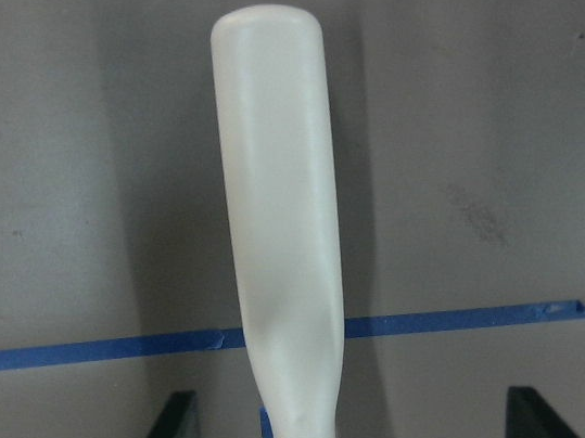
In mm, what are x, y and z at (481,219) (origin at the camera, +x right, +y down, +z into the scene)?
(89, 0, 233)

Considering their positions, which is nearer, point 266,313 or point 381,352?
point 266,313

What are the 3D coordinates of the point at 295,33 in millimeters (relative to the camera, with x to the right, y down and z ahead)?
(1, -62, 167)

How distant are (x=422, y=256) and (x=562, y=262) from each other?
68 mm

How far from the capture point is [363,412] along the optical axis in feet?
0.812

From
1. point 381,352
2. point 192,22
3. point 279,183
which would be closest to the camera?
point 279,183

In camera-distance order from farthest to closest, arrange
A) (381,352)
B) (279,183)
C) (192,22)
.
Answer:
1. (381,352)
2. (192,22)
3. (279,183)

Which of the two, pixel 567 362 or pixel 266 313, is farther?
pixel 567 362

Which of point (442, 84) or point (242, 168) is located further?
point (442, 84)

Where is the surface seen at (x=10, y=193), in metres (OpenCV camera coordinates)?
(-0.126, -0.011, 0.230)

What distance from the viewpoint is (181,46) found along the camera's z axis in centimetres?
22.1

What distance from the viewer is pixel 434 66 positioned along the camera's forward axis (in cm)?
22.3

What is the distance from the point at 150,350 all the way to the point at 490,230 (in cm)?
17.1

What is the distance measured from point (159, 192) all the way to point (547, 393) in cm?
21.3

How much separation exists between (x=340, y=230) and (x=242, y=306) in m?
0.068

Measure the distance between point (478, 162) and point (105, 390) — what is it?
20.7cm

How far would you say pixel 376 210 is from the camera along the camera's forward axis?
9.15 inches

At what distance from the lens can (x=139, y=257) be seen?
235 mm

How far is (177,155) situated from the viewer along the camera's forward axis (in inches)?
8.97

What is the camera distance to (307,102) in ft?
0.562

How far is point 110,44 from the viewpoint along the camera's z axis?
0.724ft

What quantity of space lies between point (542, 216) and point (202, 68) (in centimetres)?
17.0

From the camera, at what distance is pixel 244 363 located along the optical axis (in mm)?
243
